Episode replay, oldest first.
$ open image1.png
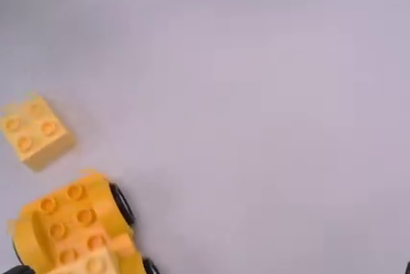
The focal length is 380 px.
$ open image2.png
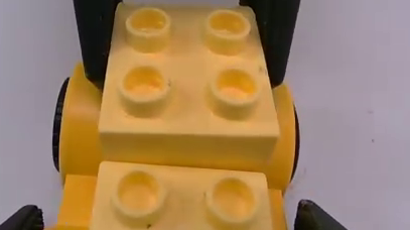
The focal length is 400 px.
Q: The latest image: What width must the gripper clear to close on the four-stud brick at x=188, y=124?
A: 33 millimetres.
